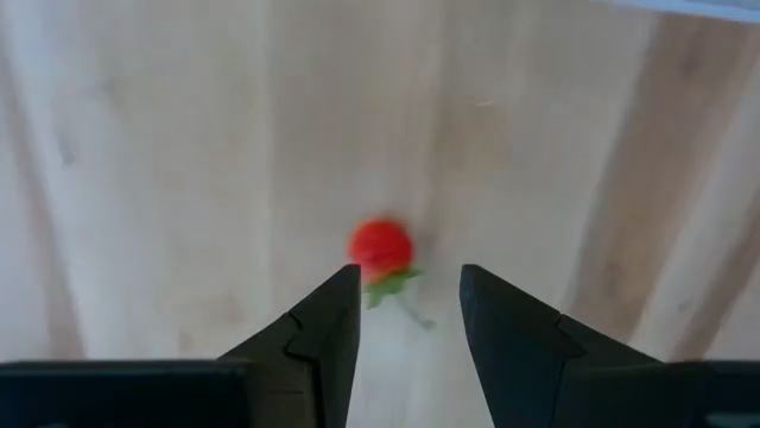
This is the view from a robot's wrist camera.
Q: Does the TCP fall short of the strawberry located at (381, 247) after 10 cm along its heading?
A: no
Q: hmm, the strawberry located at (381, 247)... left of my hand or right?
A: left
